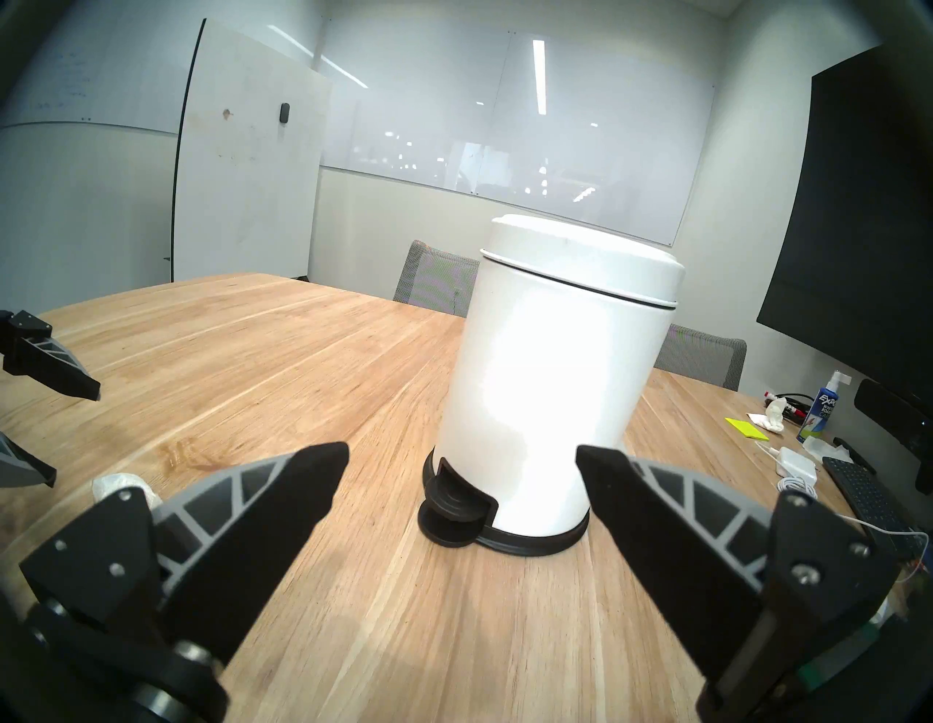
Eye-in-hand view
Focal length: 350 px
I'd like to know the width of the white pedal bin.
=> 15cm.
